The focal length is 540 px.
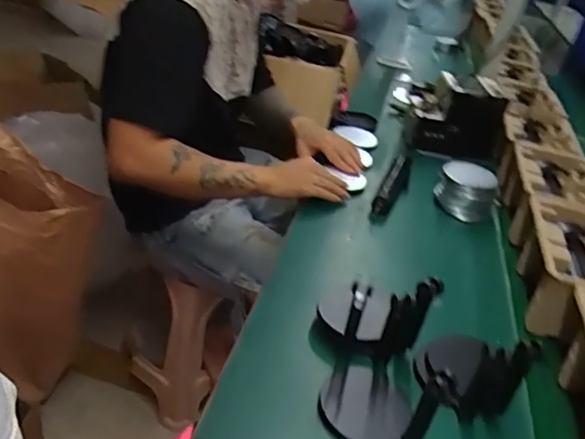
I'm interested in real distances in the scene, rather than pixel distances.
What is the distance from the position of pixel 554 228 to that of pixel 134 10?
0.746 metres

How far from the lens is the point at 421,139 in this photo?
3.859ft

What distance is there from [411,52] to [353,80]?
46.7 cm

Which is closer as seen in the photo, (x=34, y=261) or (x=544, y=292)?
(x=544, y=292)

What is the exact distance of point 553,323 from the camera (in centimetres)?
71.8

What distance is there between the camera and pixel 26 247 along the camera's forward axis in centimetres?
95.8

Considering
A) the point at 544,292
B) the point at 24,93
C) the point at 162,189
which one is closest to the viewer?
the point at 544,292

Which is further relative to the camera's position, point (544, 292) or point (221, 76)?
point (221, 76)

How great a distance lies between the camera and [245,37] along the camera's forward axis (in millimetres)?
1113

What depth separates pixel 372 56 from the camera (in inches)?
66.14

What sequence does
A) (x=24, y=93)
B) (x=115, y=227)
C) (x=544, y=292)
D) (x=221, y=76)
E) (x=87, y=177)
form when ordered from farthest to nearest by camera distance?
(x=24, y=93) → (x=87, y=177) → (x=115, y=227) → (x=221, y=76) → (x=544, y=292)

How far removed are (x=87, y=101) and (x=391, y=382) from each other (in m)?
2.023

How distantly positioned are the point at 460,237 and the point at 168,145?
0.512m

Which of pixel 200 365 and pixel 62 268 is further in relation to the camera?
pixel 200 365

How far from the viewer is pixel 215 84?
0.967 m

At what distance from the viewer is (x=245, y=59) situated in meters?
1.126

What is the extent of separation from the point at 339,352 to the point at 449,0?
168.3 centimetres

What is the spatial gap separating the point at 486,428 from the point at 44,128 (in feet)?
4.359

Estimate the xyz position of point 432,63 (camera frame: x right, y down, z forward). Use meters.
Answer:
(0.495, -0.551, 1.894)

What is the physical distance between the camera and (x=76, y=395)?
136.0cm

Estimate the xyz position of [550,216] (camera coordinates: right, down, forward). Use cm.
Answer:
(39.2, -0.5, 81.4)

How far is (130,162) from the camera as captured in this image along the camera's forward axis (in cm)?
81.1

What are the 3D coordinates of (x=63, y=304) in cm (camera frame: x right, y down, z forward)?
(-44.8, 16.7, 105.0)
